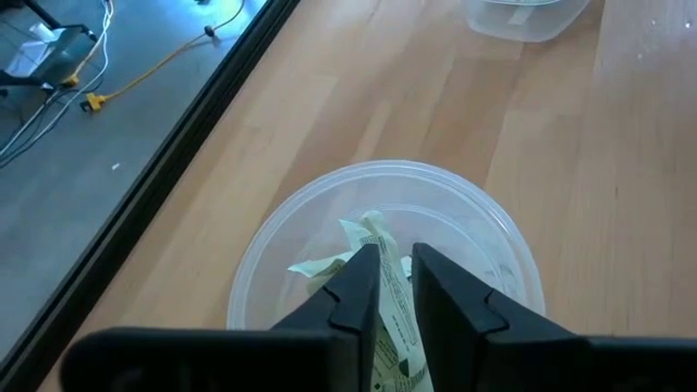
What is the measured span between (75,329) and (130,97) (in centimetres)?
225.4

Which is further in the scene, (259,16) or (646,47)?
(259,16)

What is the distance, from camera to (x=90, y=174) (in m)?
1.79

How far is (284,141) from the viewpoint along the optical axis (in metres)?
0.28

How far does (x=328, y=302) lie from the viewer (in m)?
0.07

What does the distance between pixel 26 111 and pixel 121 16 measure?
992mm

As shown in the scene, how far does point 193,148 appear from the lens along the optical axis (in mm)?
306

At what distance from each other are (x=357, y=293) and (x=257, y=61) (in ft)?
1.10

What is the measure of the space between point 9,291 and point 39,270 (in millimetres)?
143

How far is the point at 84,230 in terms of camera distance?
159.1 cm

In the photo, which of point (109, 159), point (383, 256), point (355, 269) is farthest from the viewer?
point (109, 159)

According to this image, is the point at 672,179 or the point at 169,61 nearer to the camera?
the point at 672,179

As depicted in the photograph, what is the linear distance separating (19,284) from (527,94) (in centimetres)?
208.8

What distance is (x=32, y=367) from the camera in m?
0.24

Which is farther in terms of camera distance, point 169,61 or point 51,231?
point 169,61

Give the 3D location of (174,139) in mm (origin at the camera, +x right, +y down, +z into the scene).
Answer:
(-154, -52, 304)

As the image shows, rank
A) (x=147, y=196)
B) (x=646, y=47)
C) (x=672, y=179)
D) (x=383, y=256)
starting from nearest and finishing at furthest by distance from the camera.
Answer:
(x=383, y=256), (x=672, y=179), (x=646, y=47), (x=147, y=196)

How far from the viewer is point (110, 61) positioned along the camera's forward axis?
2.39 meters

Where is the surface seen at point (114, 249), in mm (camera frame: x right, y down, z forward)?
(-182, 39, 269)

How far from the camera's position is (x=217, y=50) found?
2.06 m

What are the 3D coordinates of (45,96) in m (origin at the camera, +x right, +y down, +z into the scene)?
(-2.103, -0.709, 2.390)

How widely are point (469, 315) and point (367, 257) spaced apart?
36 millimetres

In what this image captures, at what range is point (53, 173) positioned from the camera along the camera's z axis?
6.217 ft
